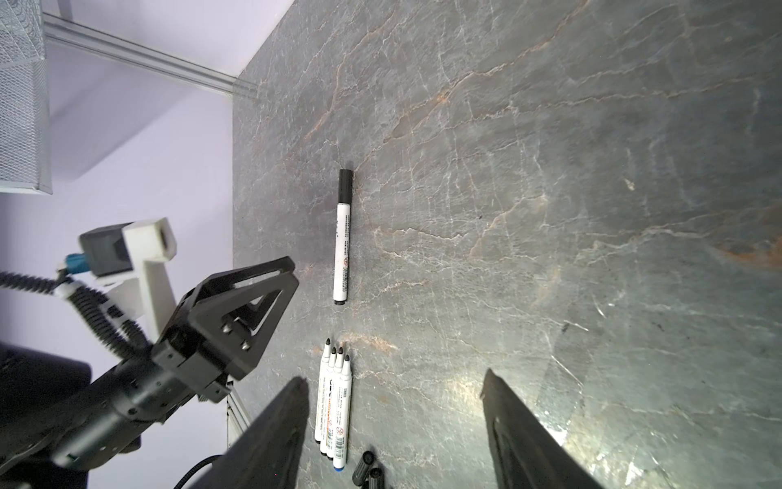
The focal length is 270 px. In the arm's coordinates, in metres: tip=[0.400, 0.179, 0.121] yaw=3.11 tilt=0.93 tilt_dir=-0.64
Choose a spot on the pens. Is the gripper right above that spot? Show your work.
Pens: at (332, 405)
Spot straight below the gripper: (521, 324)
Error right in the image: about -0.204 m
Error up in the image: about -0.128 m
Image right, in the arm's axes = (cos(yaw), sin(yaw)) = (cos(3.11), sin(3.11)) = (-1.000, 0.032)
Image up, in the arm's axes = (-sin(yaw), cos(yaw)) = (-0.032, -1.000)
Move = error right * image right + error up * image up = -0.204 * (-1.000, 0.032) + (-0.128) * (-0.032, -1.000) = (0.208, 0.121) m
Goal = tip + move = (0.400, 0.179) + (0.208, 0.121) = (0.608, 0.300) m
Length of the move = sqrt(0.208^2 + 0.121^2) = 0.241 m
Lined up (within 0.02 m)? 0.241 >= 0.02, so no
